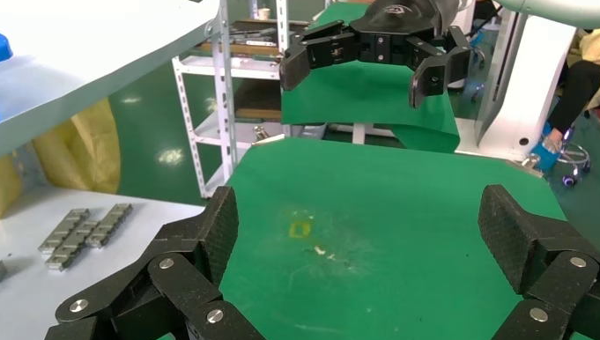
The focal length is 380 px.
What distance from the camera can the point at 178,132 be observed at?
238.8cm

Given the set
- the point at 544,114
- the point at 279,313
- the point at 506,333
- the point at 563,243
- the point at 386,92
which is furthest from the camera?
the point at 544,114

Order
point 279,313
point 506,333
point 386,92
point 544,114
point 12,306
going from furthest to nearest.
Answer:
point 544,114 → point 386,92 → point 12,306 → point 279,313 → point 506,333

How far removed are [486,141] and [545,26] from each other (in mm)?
573

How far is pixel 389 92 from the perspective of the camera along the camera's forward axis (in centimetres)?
132.3

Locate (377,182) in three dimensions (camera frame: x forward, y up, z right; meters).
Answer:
(0.715, -0.024, 0.147)

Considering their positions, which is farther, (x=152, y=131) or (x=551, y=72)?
(x=152, y=131)

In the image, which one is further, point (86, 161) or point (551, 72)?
point (551, 72)

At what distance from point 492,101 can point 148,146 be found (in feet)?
6.127

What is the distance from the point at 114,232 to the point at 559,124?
74.81 inches

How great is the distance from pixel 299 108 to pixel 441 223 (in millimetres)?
957

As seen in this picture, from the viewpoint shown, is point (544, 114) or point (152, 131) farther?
point (152, 131)

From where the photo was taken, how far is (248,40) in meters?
1.570

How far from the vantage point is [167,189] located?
1930mm

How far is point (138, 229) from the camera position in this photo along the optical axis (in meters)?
0.762

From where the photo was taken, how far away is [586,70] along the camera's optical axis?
160.5cm

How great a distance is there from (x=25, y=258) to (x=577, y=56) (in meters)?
2.197

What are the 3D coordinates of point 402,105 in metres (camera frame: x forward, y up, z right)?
(1.329, 0.228, 0.361)

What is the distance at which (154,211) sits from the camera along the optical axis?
803 mm

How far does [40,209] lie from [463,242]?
0.808 meters

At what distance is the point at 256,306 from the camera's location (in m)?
0.488

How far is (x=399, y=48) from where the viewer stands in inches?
13.19

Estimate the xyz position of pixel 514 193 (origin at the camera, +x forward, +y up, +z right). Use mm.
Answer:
(688, -44, 403)
